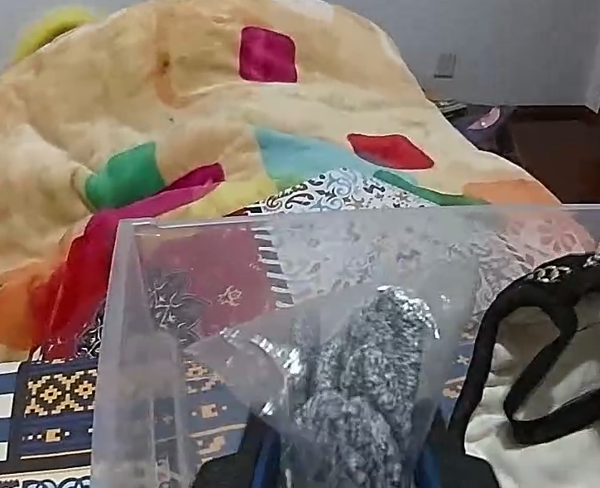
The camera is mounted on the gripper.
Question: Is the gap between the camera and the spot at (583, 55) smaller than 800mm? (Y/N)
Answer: N

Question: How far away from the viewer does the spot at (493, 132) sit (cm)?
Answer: 141.2cm

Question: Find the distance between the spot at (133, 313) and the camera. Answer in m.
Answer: 0.164m

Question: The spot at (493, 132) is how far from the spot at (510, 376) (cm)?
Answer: 137.2cm

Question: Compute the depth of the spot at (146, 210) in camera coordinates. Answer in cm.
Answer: 41.0cm

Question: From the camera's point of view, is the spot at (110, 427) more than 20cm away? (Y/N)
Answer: N

